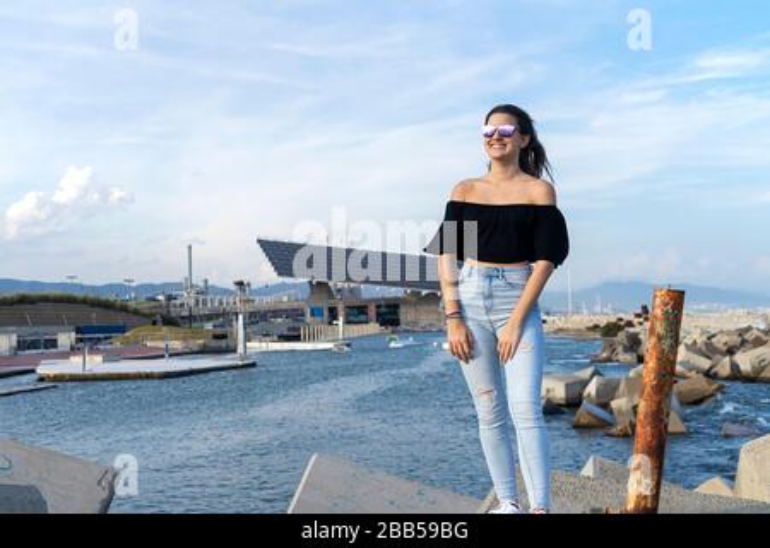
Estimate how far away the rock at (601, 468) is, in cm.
707.4
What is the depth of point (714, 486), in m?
9.117
